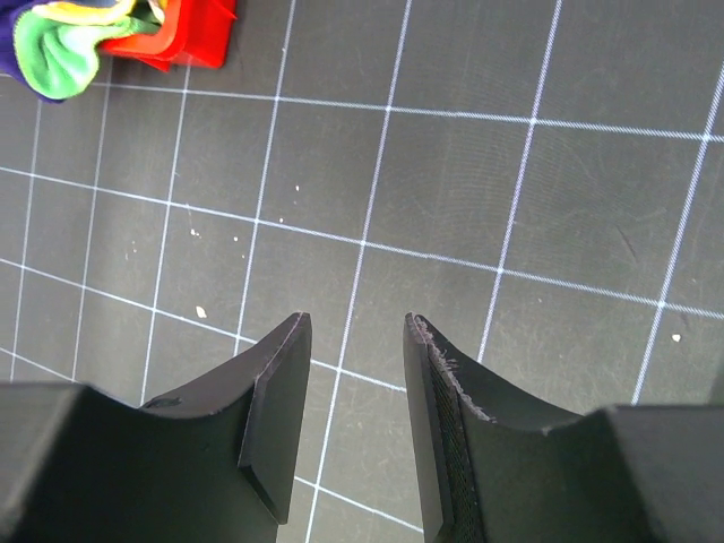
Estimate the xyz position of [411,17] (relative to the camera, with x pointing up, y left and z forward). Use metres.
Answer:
(0.196, -0.037, 0.340)

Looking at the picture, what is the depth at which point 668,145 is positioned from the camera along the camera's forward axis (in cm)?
28.2

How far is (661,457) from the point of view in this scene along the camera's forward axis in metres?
0.031

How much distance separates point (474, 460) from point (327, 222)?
32.1 centimetres

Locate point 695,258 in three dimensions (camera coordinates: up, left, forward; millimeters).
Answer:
(8, -211, 279)

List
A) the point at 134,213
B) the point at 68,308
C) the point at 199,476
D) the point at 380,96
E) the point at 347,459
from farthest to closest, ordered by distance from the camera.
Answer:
the point at 68,308 → the point at 134,213 → the point at 347,459 → the point at 380,96 → the point at 199,476

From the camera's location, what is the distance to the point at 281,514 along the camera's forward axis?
10.2 cm

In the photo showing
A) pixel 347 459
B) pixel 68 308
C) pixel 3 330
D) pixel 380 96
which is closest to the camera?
pixel 380 96

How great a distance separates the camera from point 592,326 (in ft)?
0.991

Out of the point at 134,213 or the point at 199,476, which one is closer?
the point at 199,476

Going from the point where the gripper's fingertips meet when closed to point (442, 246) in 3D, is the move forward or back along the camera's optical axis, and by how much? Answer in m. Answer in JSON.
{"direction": "forward", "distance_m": 0.188}

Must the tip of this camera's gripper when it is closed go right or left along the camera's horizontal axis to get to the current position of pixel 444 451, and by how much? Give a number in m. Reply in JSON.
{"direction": "right", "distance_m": 0.018}

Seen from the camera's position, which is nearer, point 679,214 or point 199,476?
point 199,476

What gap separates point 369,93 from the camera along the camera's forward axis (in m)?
0.354

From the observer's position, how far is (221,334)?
416 millimetres

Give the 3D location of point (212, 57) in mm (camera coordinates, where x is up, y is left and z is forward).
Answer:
(187, 133, 385)

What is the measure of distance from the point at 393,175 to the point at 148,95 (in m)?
0.272

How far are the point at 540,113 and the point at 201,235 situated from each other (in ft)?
1.012

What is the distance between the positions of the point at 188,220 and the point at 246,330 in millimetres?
122

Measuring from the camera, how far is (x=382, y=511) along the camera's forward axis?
364mm

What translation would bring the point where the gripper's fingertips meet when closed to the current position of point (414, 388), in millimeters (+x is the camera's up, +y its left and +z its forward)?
(-15, -17, -24)

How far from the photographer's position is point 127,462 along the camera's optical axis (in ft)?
0.136

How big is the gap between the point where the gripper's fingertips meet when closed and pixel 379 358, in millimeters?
217

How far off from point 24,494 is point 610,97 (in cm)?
34.9

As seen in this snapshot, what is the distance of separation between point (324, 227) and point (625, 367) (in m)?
0.245

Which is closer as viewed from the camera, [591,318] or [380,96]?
[591,318]

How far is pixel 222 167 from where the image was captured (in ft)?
1.340
